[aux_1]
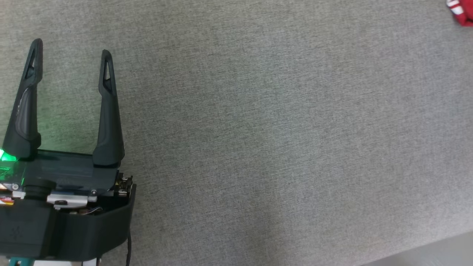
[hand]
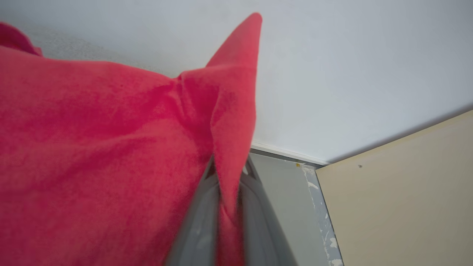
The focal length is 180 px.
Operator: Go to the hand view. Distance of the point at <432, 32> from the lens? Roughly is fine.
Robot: The point at <432, 32> sits about 34 cm away.
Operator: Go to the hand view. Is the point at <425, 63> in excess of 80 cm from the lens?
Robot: nope
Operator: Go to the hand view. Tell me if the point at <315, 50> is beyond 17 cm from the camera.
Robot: yep
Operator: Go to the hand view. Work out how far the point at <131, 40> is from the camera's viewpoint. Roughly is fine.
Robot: That's 30 cm.
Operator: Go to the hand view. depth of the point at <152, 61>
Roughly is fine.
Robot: Approximately 34 cm.
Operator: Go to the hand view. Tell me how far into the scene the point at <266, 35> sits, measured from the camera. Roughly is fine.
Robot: That's 33 cm.
